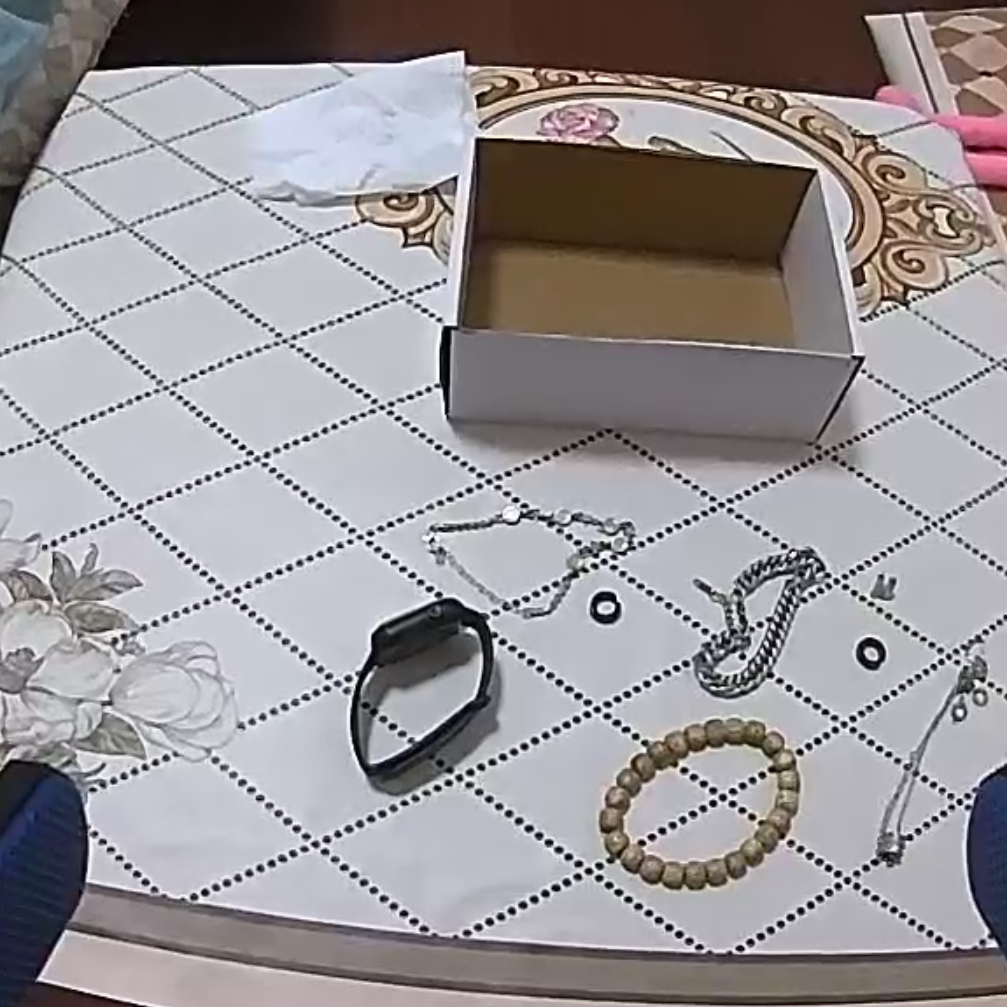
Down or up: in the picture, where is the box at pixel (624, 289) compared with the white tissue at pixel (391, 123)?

down

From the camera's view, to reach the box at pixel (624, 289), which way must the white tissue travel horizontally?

right

